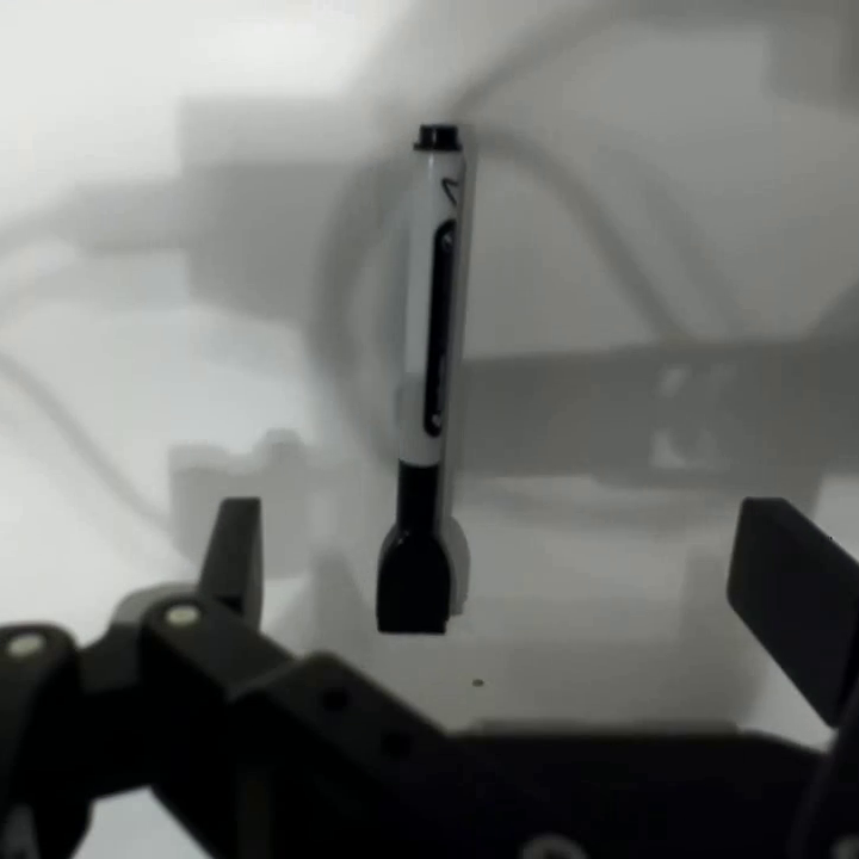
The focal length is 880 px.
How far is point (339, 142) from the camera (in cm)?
18.7
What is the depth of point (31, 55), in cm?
18.0
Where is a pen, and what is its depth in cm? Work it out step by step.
Pixel: (432, 311)
Edges: (413, 632), (428, 126)
Size in pixels = √((428 - 413)² + (632 - 126)²) = 506 px
Actual size ≈ 12.2 cm
Distance from the camera = focal length · actual size / size in pixels = 880 · 12.2 / 506 = 21.2 cm
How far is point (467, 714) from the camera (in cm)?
24.3
